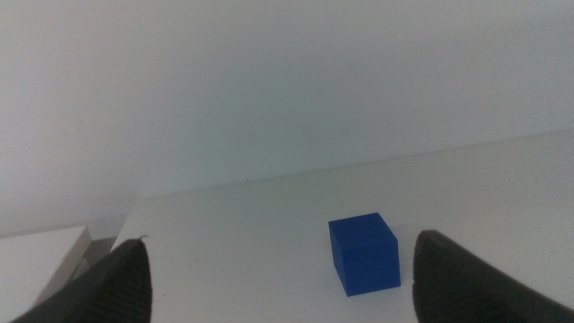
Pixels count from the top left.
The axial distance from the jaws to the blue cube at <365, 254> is 219 millimeters.
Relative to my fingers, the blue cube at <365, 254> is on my right.
